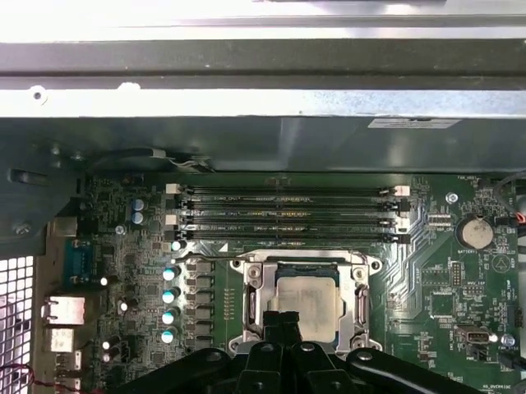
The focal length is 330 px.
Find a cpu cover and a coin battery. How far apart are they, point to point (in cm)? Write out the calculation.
Cpu cover: at (359, 306), depth ≈ 21.3 cm
Coin battery: at (474, 232), depth ≈ 21.3 cm
Gap across the image ≈ 9.0 cm
Depth gap = 21.3 − 21.3 = 0.0 cm
Total distance = √(gap across the image² + depth gap²) = √(9.0² + 0.0²) = 9.0 cm
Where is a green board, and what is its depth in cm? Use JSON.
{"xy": [427, 272], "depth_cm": 21.9}
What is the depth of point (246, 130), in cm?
13.9
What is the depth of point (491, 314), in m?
0.22
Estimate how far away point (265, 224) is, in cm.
22.3
